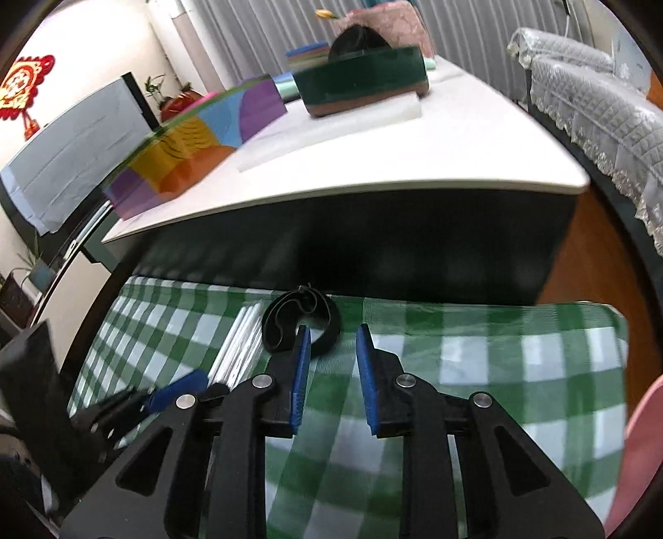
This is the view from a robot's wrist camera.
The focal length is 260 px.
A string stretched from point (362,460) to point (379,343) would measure eight centimetres.
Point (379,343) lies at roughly seventeen centimetres from the camera.
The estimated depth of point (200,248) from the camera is twenty-one centimetres.
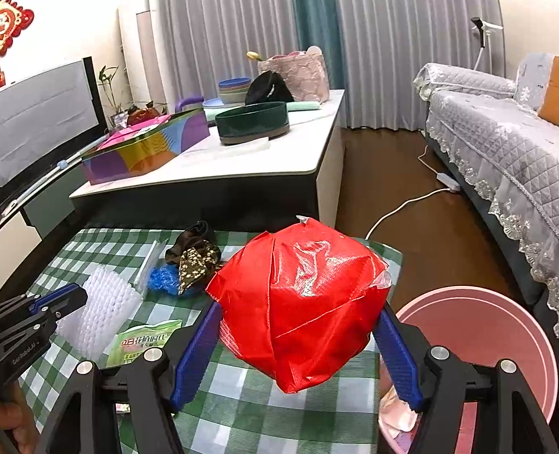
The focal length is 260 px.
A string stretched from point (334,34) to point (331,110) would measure one hundred fifty-one centimetres.
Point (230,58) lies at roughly one hundred eighty-six centimetres from the camera.
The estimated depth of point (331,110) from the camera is sixty-seven centimetres.
